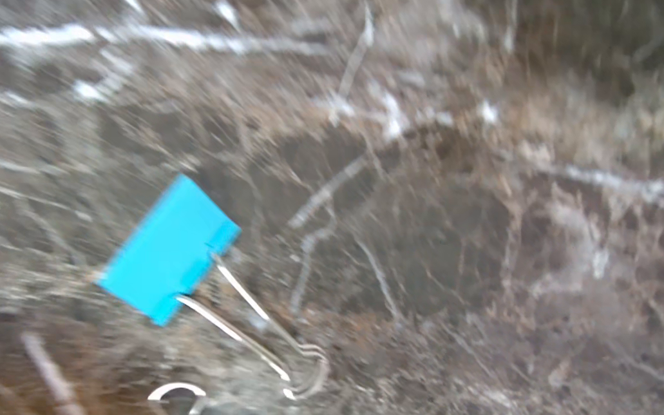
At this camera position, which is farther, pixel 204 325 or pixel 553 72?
pixel 553 72

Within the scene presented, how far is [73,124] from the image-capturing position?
17.9 centimetres

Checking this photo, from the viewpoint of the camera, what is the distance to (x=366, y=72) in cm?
20.6

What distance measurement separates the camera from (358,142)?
0.656 ft

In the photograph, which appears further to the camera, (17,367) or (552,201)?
(552,201)

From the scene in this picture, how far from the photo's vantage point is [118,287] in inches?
5.96

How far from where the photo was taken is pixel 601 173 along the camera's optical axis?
217 millimetres

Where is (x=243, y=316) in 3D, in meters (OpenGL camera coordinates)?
(-0.038, -0.044, -0.178)

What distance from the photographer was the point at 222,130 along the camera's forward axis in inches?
7.49

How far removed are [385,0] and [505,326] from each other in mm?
145

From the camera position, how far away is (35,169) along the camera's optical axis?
0.568 ft

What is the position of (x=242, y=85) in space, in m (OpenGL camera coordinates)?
(-0.042, 0.050, -0.195)

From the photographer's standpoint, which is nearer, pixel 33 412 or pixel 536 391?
pixel 33 412

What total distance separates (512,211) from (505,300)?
3.6 centimetres

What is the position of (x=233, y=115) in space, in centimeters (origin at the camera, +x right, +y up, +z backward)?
(-4.5, 3.8, -19.2)

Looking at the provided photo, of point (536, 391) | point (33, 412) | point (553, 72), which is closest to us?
point (33, 412)

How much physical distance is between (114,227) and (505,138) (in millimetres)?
176

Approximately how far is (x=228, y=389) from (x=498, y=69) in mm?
178

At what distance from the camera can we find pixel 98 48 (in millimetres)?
187

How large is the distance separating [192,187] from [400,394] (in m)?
0.12

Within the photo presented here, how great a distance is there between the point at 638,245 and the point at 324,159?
14.1 centimetres

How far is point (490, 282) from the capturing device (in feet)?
0.66

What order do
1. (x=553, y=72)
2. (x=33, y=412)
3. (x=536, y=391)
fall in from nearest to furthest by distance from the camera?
(x=33, y=412)
(x=536, y=391)
(x=553, y=72)
